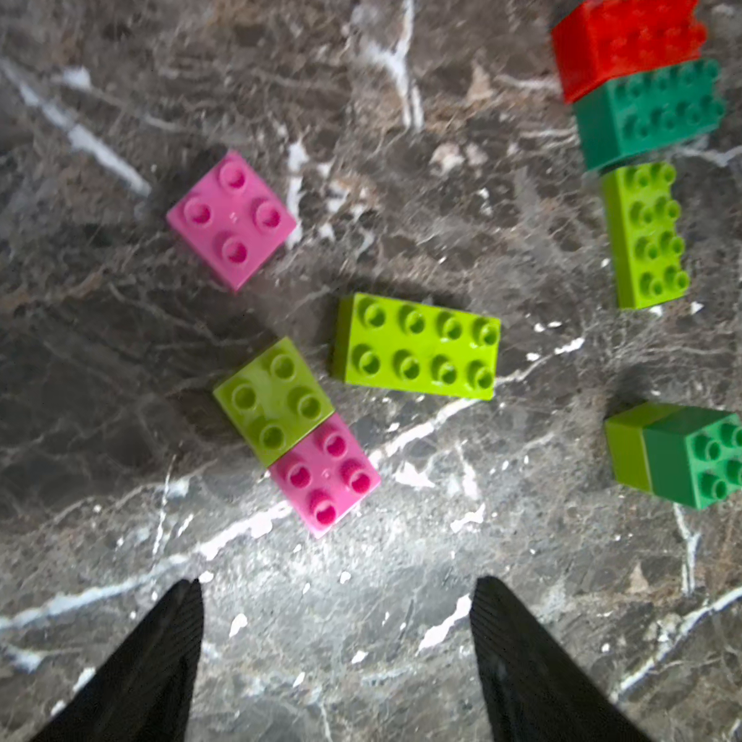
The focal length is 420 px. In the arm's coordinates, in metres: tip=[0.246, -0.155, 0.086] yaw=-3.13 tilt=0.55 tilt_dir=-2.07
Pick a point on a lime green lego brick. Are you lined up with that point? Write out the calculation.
Lime green lego brick: at (643, 212)
Where the gripper would land: (277, 496)
Error right in the picture: about 0.174 m
Error up in the picture: about 0.116 m
Picture right, in the arm's axes = (cos(yaw), sin(yaw)) = (cos(-3.13), sin(-3.13)) = (-1.000, -0.012)
Picture up, in the arm's axes = (-sin(yaw), cos(yaw)) = (0.012, -1.000)
Move = error right * picture right + error up * picture up = 0.174 * (-1.000, -0.012) + 0.116 * (0.012, -1.000) = (-0.173, -0.118) m
New position = tip + move = (0.246, -0.155) + (-0.173, -0.118) = (0.073, -0.273) m
Length of the move = sqrt((-0.173)^2 + (-0.118)^2) = 0.209 m
Lined up (within 0.02 m)? 0.209 >= 0.02, so no
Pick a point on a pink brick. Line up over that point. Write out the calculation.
Pink brick: at (231, 217)
Where the gripper would land: (277, 496)
Error right in the picture: about -0.019 m
Error up in the picture: about 0.095 m
Picture right, in the arm's axes = (cos(yaw), sin(yaw)) = (cos(-3.13), sin(-3.13)) = (-1.000, -0.012)
Picture up, in the arm's axes = (-sin(yaw), cos(yaw)) = (0.012, -1.000)
Move = error right * picture right + error up * picture up = -0.019 * (-1.000, -0.012) + 0.095 * (0.012, -1.000) = (0.020, -0.095) m
New position = tip + move = (0.246, -0.155) + (0.020, -0.095) = (0.266, -0.250) m
Length of the move = sqrt(0.020^2 + (-0.095)^2) = 0.097 m
Lined up before the move (within 0.02 m)? 0.097 >= 0.02, so no
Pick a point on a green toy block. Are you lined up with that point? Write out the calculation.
Green toy block: at (409, 346)
Where the gripper would land: (277, 496)
Error right in the picture: about 0.047 m
Error up in the picture: about 0.055 m
Picture right, in the arm's axes = (cos(yaw), sin(yaw)) = (cos(-3.13), sin(-3.13)) = (-1.000, -0.012)
Picture up, in the arm's axes = (-sin(yaw), cos(yaw)) = (0.012, -1.000)
Move = error right * picture right + error up * picture up = 0.047 * (-1.000, -0.012) + 0.055 * (0.012, -1.000) = (-0.046, -0.056) m
New position = tip + move = (0.246, -0.155) + (-0.046, -0.056) = (0.200, -0.211) m
Length of the move = sqrt((-0.046)^2 + (-0.056)^2) = 0.072 m
Lined up (within 0.02 m)? 0.072 >= 0.02, so no
